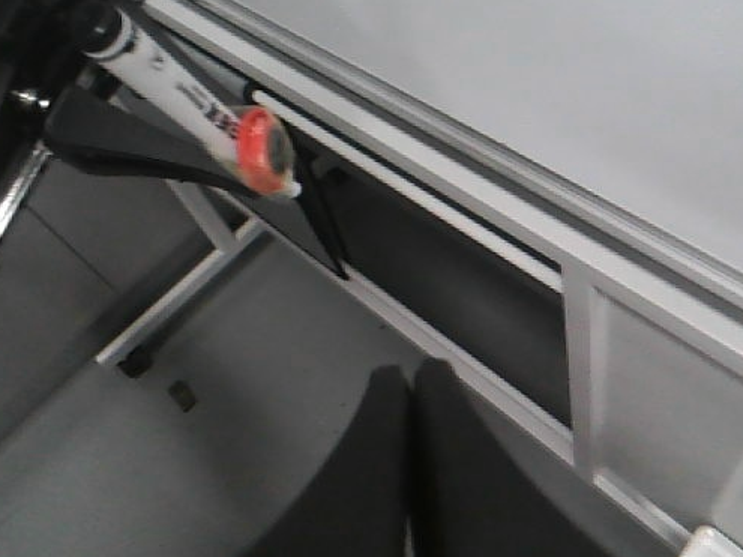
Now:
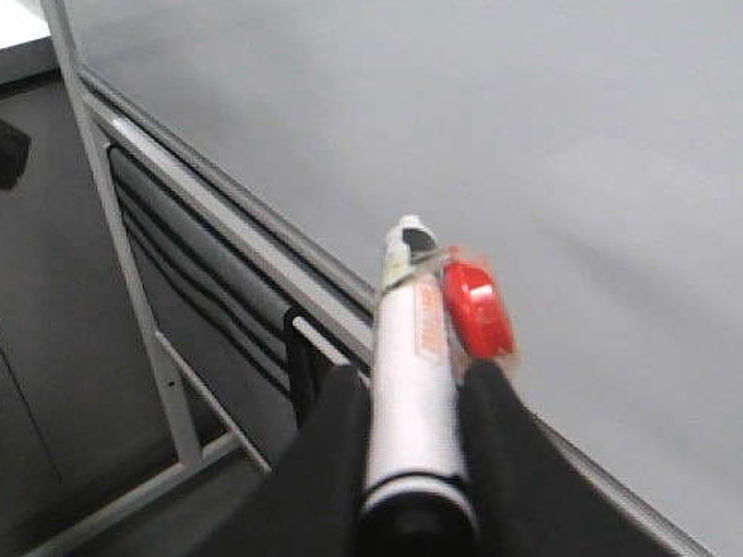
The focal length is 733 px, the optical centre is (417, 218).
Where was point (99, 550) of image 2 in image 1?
[168, 336]
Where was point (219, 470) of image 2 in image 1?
[255, 252]
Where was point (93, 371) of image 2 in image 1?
[103, 183]
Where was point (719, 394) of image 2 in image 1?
[681, 81]
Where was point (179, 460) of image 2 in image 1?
[216, 247]
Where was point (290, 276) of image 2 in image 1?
[232, 49]
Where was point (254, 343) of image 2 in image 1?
hidden
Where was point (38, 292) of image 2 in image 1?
hidden
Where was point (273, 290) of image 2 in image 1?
[227, 68]
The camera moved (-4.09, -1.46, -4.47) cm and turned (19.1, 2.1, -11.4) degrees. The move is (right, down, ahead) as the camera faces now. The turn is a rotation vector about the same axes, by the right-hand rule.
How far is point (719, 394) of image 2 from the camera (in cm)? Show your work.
In image 1: (681, 81)
Lens distortion: small
With the camera's turn undone = (681, 81) rotated by (-19.1, -2.1, 11.4) degrees = (650, 378)
Disparity in x = 650 − 719 = -69 px
Pixels from centre = 650 − 417 = 233 px
Depth = (focal length × move right − pixels from centre × move ahead) ÷ disparity = (733 × (-4.09) − 233 × (-4.47)) ÷ (-69) = (-2997.97 − (-1041.51)) ÷ (-69) = -1956.46 ÷ (-69) = 28.4 cm
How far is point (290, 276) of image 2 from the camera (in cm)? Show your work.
In image 1: (232, 49)
Lens distortion: small
With the camera's turn undone = (232, 49) rotated by (-19.1, -2.1, 11.4) degrees = (221, 259)
Disparity in x = 221 − 290 = -69 px
Pixels from centre = 221 − 417 = -196 px
Depth = (focal length × move right − pixels from centre × move ahead) ÷ disparity = (733 × (-4.09) − (-196) × (-4.47)) ÷ (-69) = (-2997.97 − 876.12) ÷ (-69) = -3874.09 ÷ (-69) = 56.1 cm
